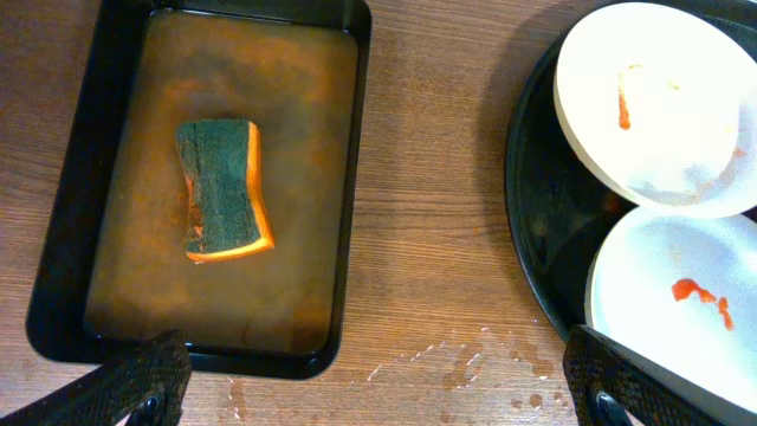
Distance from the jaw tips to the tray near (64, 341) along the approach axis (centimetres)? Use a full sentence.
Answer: The axial distance from the jaws to the tray near (64, 341) is 10.9 cm.
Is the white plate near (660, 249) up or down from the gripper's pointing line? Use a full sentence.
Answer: For pointing at the white plate near (660, 249), the required vertical shift in the gripper's frame is down.
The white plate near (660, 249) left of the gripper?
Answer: no
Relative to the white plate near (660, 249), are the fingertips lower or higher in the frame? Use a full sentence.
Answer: The fingertips are lower in the frame.
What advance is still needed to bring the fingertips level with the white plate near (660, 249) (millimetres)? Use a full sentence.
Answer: Moving straight along its axis, the tool tip reaches the level of the white plate near (660, 249) after 181 mm.
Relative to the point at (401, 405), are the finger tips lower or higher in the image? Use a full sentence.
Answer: The finger tips are higher in the image.
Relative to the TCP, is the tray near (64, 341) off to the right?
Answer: no
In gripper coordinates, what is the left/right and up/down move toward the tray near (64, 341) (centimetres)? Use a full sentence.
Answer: The alignment correction needed for the tray near (64, 341) in gripper coordinates is 19.8 cm to the left and 10.6 cm down.
